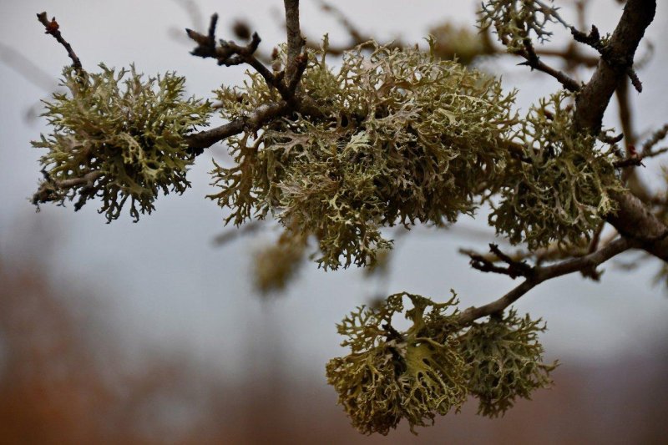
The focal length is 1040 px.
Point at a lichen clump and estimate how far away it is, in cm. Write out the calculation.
Position in the image: (367, 149)
Endpoints: (217, 184), (513, 116)
Size in the image = √((513 − 217)² + (184 − 116)²) = 304 px
Actual size ≈ 10.5 cm
Depth = focal length × actual size / size in the image = 1040 × 10.5 / 304 = 35.9 cm
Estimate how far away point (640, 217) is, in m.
0.449
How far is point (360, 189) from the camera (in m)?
0.346
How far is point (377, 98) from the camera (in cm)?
35.9
